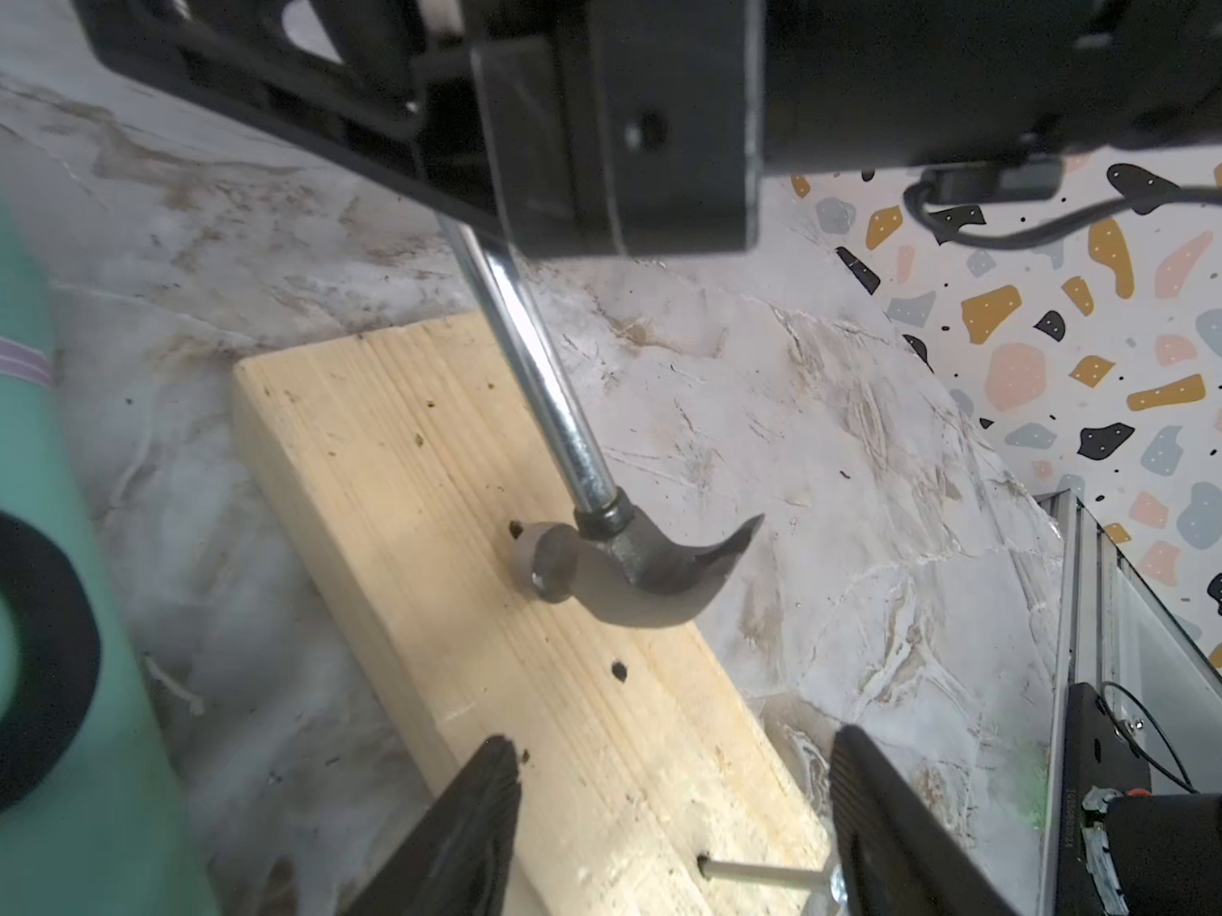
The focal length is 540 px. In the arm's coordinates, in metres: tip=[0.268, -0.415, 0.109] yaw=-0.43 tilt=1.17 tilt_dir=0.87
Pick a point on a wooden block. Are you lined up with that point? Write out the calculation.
Wooden block: at (389, 442)
Where the gripper would land, going straight down: (554, 790)
Offset right in the image ≈ -0.059 m
Offset up in the image ≈ 0.074 m
Image right, in the arm's axes = (cos(yaw), sin(yaw)) = (cos(-0.43), sin(-0.43)) = (0.909, -0.417)
Image up, in the arm's axes = (-sin(yaw), cos(yaw)) = (0.417, 0.909)
Move = offset right × image right + offset up × image up = -0.059 × (0.909, -0.417) + 0.074 × (0.417, 0.909) = (-0.023, 0.092) m
Target = tip + move = (0.268, -0.415) + (-0.023, 0.092) = (0.245, -0.323) m
Length of the move = √((-0.023)² + 0.092²) = 0.095 m
Lined up (within 0.02 m)? 0.095 ≥ 0.02, so no
